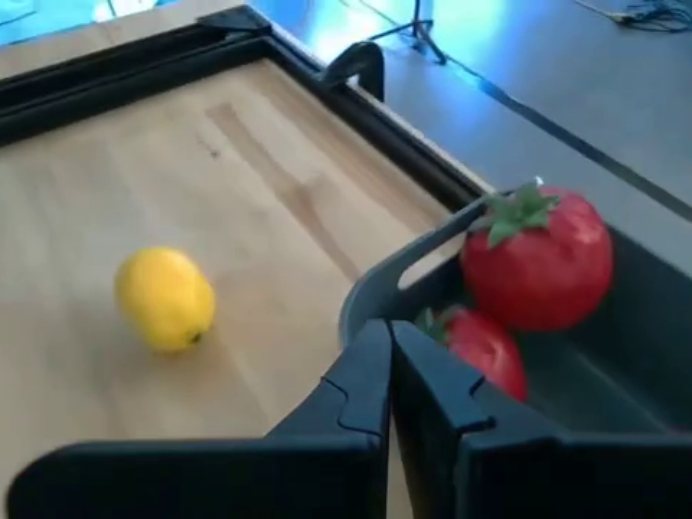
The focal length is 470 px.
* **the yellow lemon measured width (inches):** 1.7
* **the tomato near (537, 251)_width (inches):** 2.5
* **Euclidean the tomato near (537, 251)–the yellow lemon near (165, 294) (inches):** 7.3
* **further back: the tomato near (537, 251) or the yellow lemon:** yellow lemon
